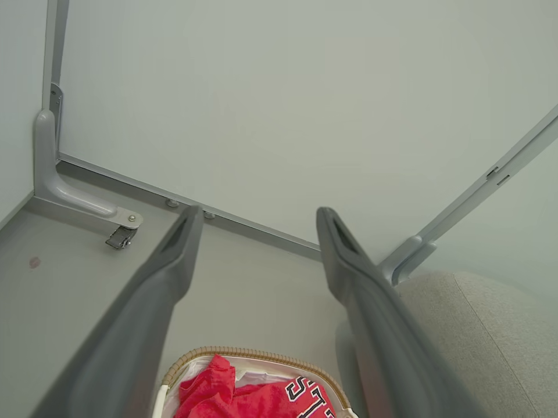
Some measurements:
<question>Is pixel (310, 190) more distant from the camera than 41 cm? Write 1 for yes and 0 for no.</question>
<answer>1</answer>
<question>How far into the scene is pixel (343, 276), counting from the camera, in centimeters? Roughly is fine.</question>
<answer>About 8 cm from the camera.</answer>
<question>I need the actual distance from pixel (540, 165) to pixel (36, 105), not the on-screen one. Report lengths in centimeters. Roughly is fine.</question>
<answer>Around 109 cm, point to point.</answer>
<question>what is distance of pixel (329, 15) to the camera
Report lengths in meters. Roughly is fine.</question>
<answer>Looks like 0.47 m.</answer>
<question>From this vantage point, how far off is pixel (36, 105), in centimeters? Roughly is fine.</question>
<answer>The depth is 39 cm.</answer>
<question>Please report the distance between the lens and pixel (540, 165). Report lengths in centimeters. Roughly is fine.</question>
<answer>73 cm.</answer>
